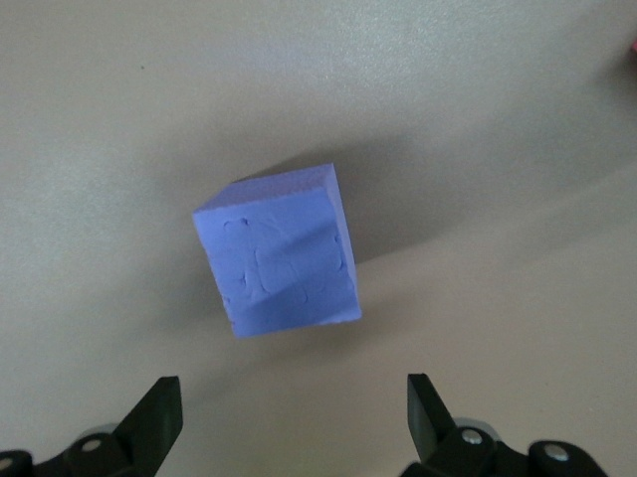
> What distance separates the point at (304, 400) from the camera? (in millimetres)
255mm
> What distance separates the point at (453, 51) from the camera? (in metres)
0.180m
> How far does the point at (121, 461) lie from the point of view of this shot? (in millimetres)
93mm
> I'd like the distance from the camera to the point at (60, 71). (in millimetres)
190mm
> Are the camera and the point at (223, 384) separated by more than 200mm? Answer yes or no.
Yes
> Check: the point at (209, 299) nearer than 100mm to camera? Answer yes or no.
No
